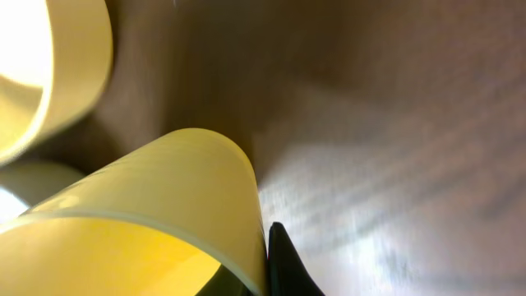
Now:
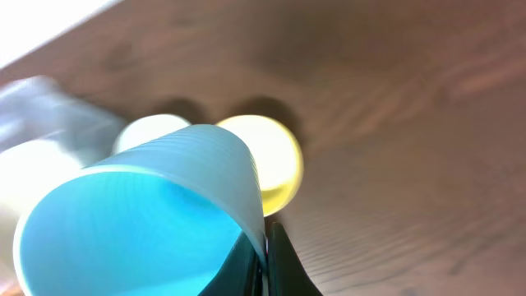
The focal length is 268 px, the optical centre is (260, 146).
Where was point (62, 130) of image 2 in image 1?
out of view
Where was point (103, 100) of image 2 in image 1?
out of view
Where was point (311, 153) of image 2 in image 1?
out of view
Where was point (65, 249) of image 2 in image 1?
out of view
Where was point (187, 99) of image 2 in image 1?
out of view
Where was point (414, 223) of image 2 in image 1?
[400, 103]
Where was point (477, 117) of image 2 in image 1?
out of view
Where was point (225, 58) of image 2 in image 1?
out of view
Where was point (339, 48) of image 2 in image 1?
out of view
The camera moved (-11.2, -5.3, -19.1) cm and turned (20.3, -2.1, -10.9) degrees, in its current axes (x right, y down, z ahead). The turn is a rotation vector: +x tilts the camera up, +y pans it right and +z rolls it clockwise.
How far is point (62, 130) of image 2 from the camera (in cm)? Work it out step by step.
In image 1: out of view, so can't triangulate
Estimated depth ≈ 44.6 cm
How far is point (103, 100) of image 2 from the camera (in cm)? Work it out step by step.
In image 1: out of view, so can't triangulate
Estimated depth ≈ 43.2 cm
